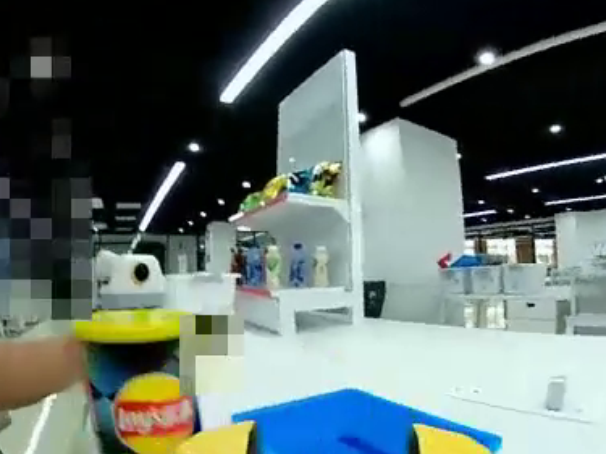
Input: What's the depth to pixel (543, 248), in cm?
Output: Somewhere near 530.9 cm.
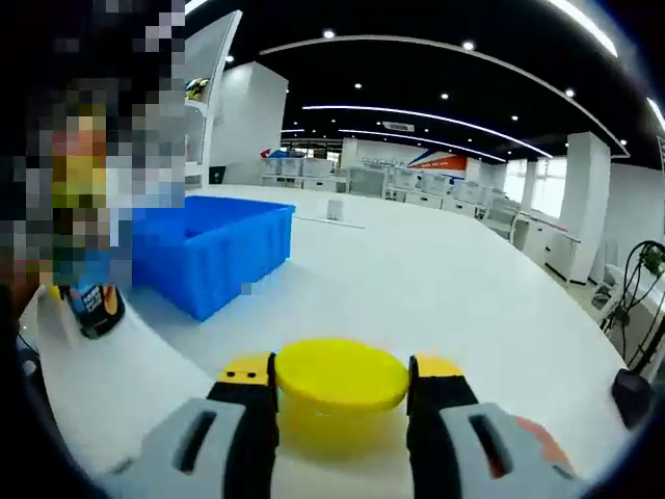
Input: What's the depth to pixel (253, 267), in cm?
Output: Somewhere near 21.0 cm.
